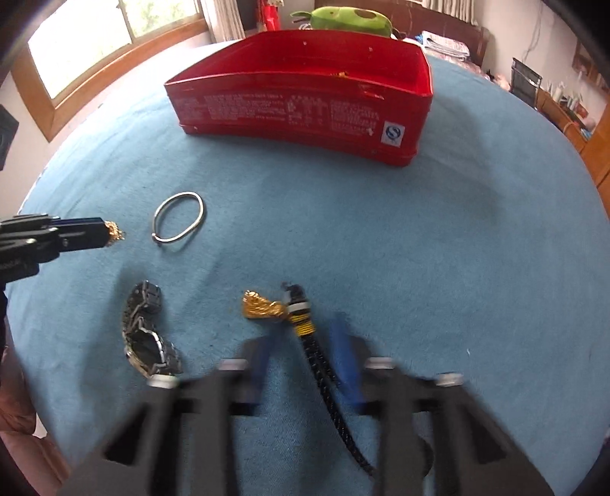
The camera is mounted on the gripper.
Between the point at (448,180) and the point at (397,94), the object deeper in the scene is the point at (448,180).
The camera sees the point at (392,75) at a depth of 253 millimeters.
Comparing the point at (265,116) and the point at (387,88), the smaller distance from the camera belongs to the point at (387,88).
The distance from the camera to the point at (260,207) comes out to 161 millimeters.
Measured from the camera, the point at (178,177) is 184 millimeters away.
